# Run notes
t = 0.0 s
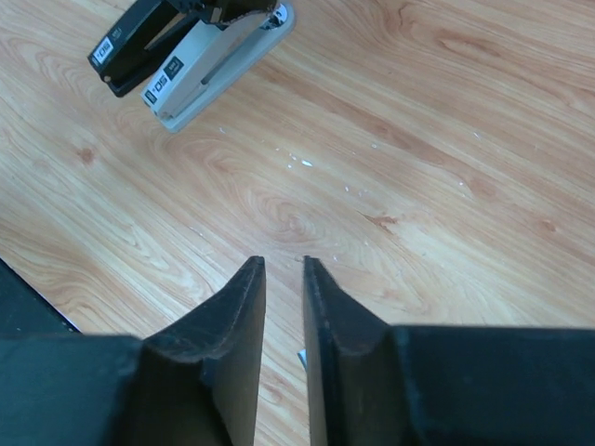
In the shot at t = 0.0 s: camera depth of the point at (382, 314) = 280 millimetres
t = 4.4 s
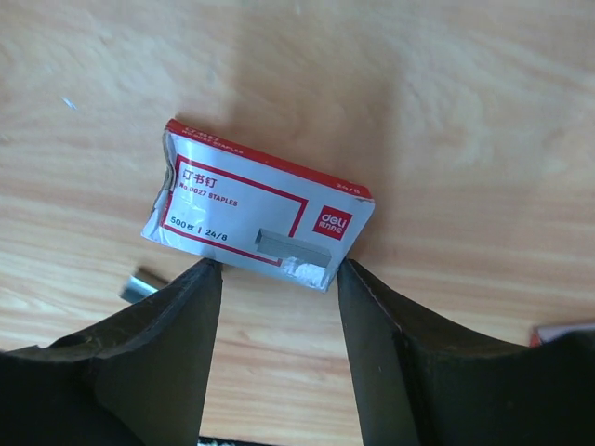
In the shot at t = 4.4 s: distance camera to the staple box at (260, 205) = 127 millimetres
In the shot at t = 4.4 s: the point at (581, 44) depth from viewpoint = 115 millimetres
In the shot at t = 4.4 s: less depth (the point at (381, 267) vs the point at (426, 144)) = the point at (426, 144)
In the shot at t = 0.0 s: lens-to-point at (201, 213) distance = 318 millimetres
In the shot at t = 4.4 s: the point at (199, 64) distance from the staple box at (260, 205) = 46 millimetres
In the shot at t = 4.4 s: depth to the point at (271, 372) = 178 millimetres
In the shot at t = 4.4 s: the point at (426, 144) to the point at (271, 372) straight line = 117 millimetres
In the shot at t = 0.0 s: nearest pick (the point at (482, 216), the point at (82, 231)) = the point at (482, 216)
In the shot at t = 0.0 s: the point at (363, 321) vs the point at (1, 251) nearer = the point at (363, 321)
